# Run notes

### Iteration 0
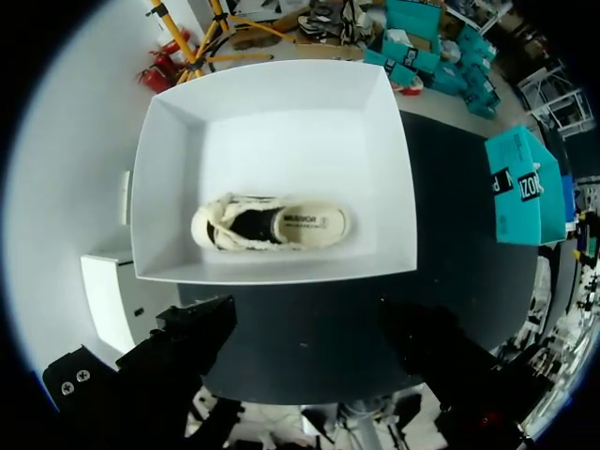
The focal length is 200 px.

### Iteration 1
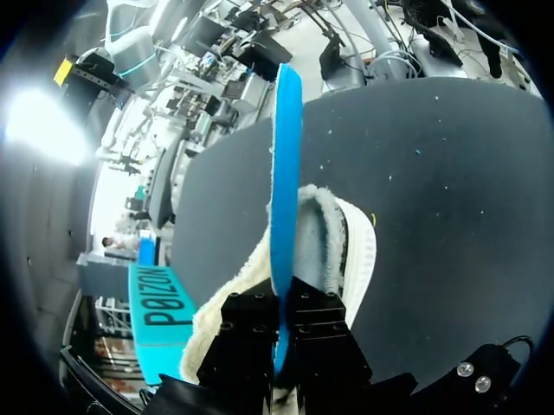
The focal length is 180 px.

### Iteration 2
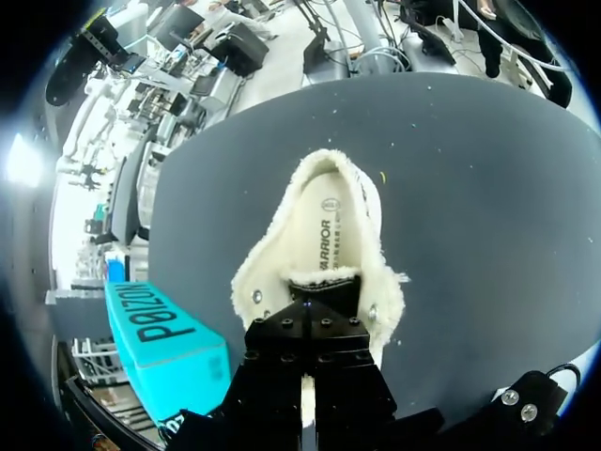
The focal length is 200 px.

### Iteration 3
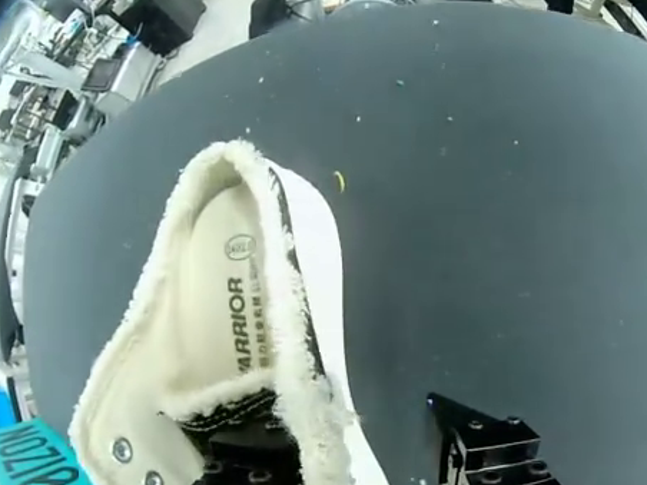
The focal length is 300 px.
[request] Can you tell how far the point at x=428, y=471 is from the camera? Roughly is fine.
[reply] approximately 112 mm
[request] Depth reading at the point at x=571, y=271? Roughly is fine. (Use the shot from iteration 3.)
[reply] approximately 111 mm
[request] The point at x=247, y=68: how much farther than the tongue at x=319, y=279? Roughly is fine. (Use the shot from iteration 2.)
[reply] approximately 1310 mm
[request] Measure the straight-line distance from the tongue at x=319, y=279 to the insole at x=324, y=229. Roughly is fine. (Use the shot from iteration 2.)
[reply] approximately 54 mm
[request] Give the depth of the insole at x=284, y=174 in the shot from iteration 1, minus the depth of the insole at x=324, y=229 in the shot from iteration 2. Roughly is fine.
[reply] -99 mm
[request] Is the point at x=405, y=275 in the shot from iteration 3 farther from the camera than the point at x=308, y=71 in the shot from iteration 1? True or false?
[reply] false
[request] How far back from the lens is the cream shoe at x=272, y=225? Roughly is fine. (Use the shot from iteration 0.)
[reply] approximately 260 mm
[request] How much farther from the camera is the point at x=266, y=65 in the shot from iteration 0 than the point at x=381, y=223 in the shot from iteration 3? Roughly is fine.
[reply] 62 mm
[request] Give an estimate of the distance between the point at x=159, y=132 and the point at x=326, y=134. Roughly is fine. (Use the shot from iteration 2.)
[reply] approximately 3063 mm
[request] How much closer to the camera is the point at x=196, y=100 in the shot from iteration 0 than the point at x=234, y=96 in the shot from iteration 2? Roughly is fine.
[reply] 1249 mm
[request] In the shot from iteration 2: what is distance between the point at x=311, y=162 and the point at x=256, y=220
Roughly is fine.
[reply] approximately 115 mm
